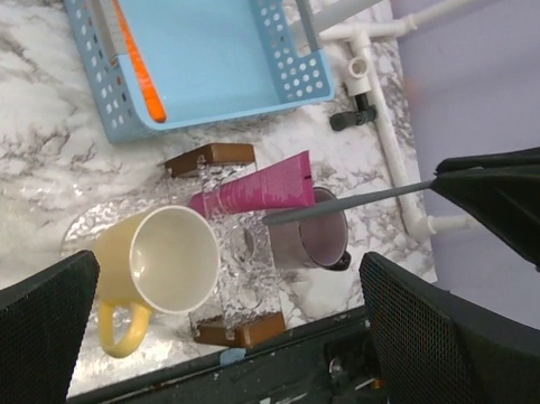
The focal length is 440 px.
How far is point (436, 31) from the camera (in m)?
0.894
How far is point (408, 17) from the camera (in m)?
0.879
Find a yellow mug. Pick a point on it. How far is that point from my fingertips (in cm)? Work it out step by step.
Where the fingertips would meet: pixel (228, 261), depth ≈ 14.9 cm
Yellow mug: pixel (158, 256), depth ≈ 39.6 cm
Forward = object depth - fingertip depth = 39.6 - 14.9 = 24.7 cm
Right of the fingertips ≈ -7.4 cm
Down from the fingertips ≈ 2.7 cm
Distance = √(forward² + right² + down²) = √(24.7² + (-7.4)² + 2.7²) = 25.9 cm
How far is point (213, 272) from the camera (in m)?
0.353
